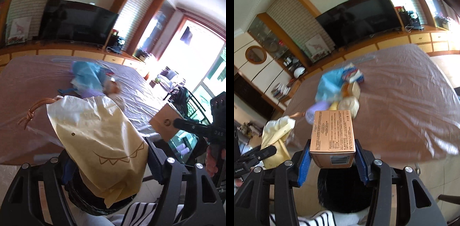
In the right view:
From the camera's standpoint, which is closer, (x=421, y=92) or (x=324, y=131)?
(x=324, y=131)

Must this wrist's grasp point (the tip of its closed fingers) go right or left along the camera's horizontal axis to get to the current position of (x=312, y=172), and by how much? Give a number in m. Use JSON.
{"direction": "left", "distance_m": 0.061}

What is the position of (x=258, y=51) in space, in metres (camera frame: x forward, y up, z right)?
(1.502, 1.453, -1.940)

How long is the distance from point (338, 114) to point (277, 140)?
139mm

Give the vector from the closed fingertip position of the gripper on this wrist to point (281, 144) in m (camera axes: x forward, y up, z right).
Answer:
(0.039, -0.015, -0.106)

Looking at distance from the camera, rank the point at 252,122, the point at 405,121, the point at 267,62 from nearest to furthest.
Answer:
1. the point at 405,121
2. the point at 267,62
3. the point at 252,122

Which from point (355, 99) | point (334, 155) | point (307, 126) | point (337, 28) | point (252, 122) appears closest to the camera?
point (334, 155)

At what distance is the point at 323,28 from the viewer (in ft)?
4.942

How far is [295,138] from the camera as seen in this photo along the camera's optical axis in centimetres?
31.5

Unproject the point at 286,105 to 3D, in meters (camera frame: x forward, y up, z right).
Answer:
(1.935, 0.159, -1.226)

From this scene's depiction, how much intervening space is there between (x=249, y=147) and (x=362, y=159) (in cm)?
479.6

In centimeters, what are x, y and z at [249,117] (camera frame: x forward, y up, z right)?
(224.5, -9.9, -290.4)

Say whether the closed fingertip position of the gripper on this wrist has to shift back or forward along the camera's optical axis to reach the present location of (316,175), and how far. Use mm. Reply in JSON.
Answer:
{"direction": "forward", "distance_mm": 76}

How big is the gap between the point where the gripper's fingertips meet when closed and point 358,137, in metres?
0.101

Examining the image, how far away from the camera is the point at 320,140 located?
97mm

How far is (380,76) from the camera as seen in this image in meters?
0.304

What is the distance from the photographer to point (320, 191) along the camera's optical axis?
12.6cm

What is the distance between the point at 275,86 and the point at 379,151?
213.5 centimetres

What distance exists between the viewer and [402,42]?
1217 millimetres

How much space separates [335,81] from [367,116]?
0.513 ft

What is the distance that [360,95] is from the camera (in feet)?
0.958

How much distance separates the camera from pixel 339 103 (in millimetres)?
273

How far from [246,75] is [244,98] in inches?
54.60

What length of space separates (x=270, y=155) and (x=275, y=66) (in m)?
2.464

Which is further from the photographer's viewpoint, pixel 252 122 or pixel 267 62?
pixel 252 122

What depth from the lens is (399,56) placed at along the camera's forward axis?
1.062 feet

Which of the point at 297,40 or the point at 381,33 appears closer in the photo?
the point at 381,33
